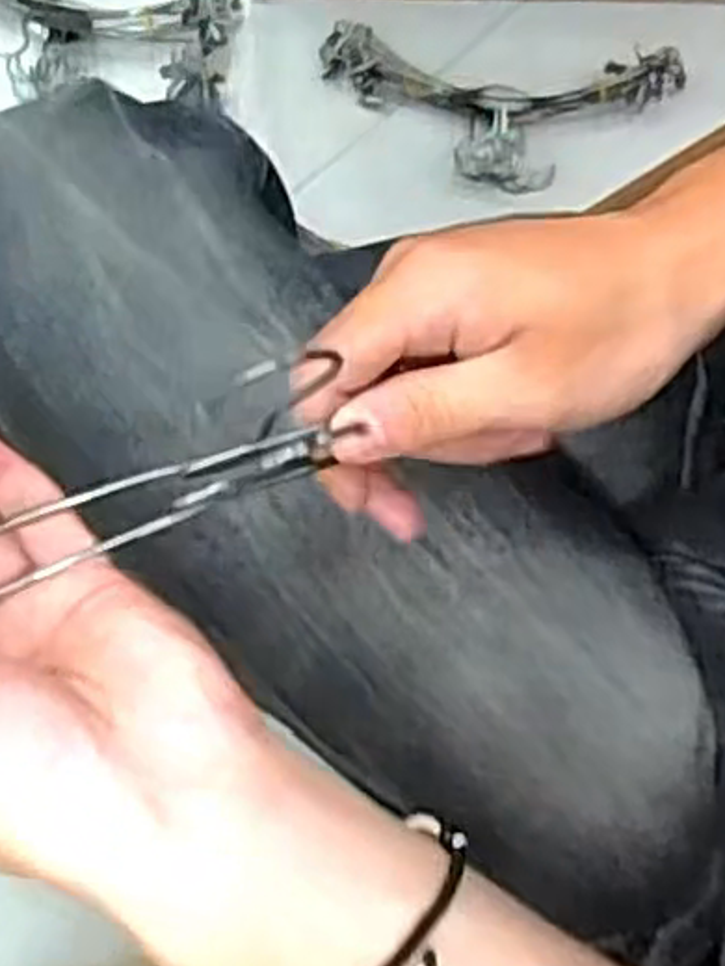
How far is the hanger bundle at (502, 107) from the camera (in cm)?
105.2
